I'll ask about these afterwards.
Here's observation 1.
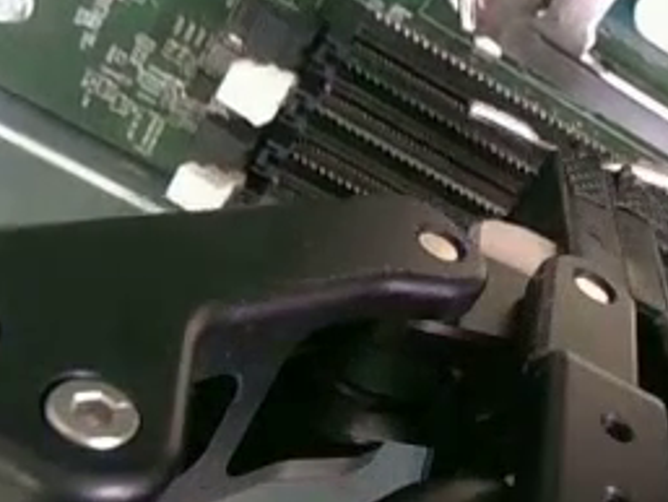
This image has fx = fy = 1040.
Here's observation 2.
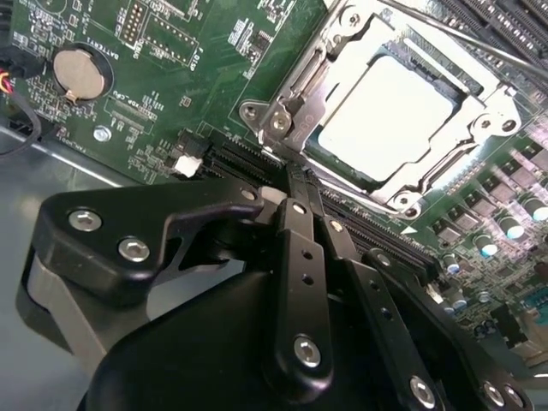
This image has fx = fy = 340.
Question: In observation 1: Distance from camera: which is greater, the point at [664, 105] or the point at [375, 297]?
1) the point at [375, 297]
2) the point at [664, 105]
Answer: 2) the point at [664, 105]

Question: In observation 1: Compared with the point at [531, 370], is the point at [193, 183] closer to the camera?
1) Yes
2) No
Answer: 2) No

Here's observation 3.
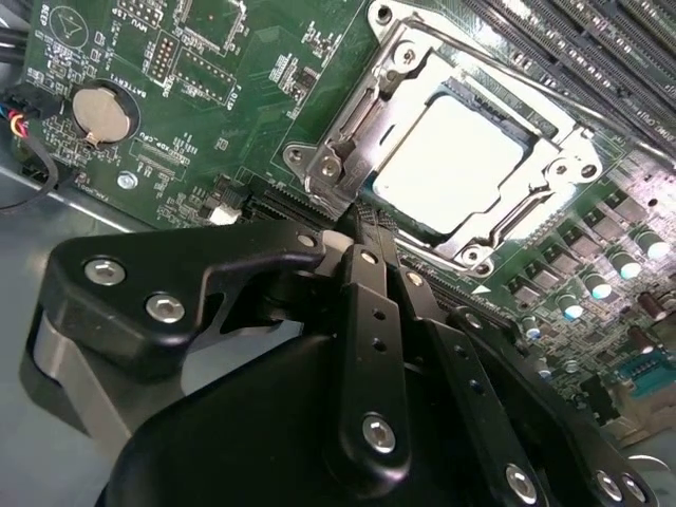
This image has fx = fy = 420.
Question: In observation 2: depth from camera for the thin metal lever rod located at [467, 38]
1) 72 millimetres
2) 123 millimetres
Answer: 2) 123 millimetres

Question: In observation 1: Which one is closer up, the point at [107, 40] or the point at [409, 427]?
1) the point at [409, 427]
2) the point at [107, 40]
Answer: 1) the point at [409, 427]

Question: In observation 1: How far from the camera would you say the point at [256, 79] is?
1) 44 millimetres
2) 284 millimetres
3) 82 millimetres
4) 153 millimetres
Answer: 4) 153 millimetres

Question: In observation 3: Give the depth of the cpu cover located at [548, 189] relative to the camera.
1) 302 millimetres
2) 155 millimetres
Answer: 2) 155 millimetres

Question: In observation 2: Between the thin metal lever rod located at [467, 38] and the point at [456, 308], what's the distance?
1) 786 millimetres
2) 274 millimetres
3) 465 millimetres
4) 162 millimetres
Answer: 4) 162 millimetres

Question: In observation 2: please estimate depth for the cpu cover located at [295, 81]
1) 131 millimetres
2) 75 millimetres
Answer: 1) 131 millimetres

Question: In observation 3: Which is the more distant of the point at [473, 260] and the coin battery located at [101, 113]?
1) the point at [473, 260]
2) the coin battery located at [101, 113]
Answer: 1) the point at [473, 260]

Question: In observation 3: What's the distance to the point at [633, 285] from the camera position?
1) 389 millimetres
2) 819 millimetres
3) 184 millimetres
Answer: 3) 184 millimetres

